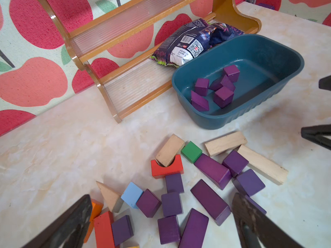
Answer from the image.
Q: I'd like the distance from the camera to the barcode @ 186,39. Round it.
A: 36 cm
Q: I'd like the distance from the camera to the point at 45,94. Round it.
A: 44 cm
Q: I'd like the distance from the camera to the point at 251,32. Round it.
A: 40 cm
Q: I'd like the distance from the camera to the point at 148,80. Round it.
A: 42 cm
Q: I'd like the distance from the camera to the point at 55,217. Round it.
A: 27 cm
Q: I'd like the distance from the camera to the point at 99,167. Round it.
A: 31 cm
